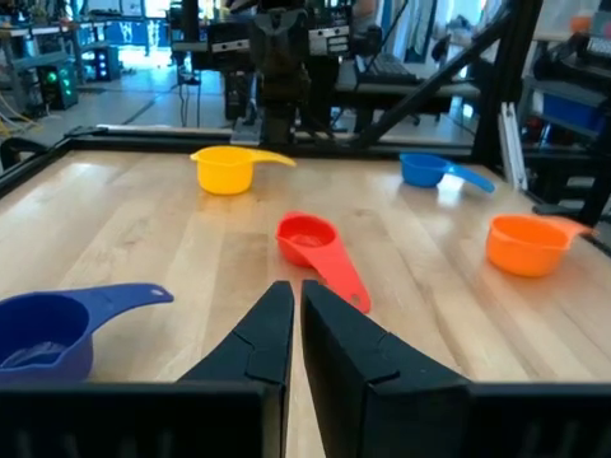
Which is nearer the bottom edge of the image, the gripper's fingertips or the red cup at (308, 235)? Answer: the gripper's fingertips
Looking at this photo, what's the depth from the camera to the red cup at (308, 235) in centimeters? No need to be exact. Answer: 44
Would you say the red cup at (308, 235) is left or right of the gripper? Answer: right
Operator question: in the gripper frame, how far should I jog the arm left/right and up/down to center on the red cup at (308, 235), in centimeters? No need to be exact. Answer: 4 right, then 10 down
